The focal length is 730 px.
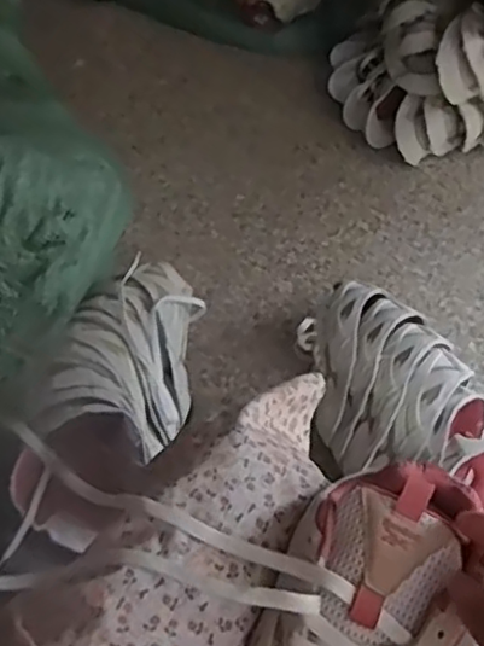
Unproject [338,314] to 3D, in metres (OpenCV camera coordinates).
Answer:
(0.128, -0.013, 0.952)

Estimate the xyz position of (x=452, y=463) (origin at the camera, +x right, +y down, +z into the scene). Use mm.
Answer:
(240, 158, 829)

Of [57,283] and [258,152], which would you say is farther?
[258,152]

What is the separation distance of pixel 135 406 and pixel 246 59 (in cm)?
91.0

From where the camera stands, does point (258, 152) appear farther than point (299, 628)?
Yes

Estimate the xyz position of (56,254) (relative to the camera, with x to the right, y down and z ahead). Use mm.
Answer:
(-223, -85, 897)

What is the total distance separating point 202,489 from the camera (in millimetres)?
469

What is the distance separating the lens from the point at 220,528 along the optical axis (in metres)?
0.455

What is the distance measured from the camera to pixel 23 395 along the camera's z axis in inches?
33.82

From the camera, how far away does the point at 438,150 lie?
50.24 inches

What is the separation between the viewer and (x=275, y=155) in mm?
1308

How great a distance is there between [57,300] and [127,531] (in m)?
0.490

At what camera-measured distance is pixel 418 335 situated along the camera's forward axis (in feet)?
3.030

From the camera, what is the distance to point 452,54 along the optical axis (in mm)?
1149

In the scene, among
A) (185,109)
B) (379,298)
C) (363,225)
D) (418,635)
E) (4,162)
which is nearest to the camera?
(418,635)

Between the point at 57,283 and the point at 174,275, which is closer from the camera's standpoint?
the point at 57,283

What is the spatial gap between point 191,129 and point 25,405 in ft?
2.247

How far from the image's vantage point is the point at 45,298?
35.19 inches

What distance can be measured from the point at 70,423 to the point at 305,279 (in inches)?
17.76

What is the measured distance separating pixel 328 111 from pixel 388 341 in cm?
63.1

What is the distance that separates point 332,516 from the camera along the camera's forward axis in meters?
0.429

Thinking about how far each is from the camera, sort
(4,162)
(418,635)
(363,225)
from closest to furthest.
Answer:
1. (418,635)
2. (4,162)
3. (363,225)

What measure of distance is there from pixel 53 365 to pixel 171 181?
0.503 metres
